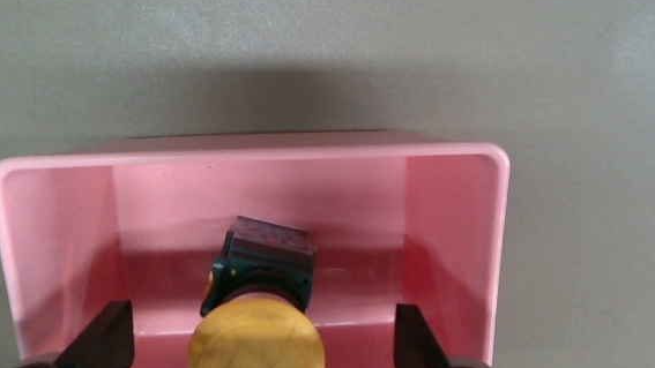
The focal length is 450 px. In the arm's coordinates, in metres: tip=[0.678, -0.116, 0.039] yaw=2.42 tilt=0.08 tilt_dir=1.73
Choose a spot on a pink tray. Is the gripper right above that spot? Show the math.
Pink tray: at (248, 151)
Going straight down, the gripper lands at: (268, 315)
Gap right in the picture: about -0.004 m
Gap up in the picture: about 0.065 m
Picture right, in the arm's axes = (cos(yaw), sin(yaw)) = (cos(2.42), sin(2.42)) = (-0.751, 0.661)
Picture up, in the arm's axes = (-sin(yaw), cos(yaw)) = (-0.661, -0.751)
Move = gap right * picture right + gap up * picture up = -0.004 * (-0.751, 0.661) + 0.065 * (-0.661, -0.751) = (-0.040, -0.051) m
Target = tip + move = (0.678, -0.116) + (-0.040, -0.051) = (0.638, -0.167) m
Distance to move = sqrt((-0.040)^2 + (-0.051)^2) = 0.065 m
Lined up (within 0.02 m)? 0.065 >= 0.02, so no
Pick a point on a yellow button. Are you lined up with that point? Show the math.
Yellow button: at (257, 359)
Going straight down, the gripper lands at: (268, 315)
Gap right in the picture: about -0.004 m
Gap up in the picture: about 0.012 m (as if seen from straight overhead; perspective puts the point's pixel below the landing spot)
Picture right, in the arm's axes = (cos(yaw), sin(yaw)) = (cos(2.42), sin(2.42)) = (-0.751, 0.661)
Picture up, in the arm's axes = (-sin(yaw), cos(yaw)) = (-0.661, -0.751)
Move = gap right * picture right + gap up * picture up = -0.004 * (-0.751, 0.661) + 0.012 * (-0.661, -0.751) = (-0.005, -0.012) m
Target = tip + move = (0.678, -0.116) + (-0.005, -0.012) = (0.673, -0.128) m
Distance to move = sqrt((-0.005)^2 + (-0.012)^2) = 0.013 m
Lined up (within 0.02 m)? 0.013 < 0.02, so yes
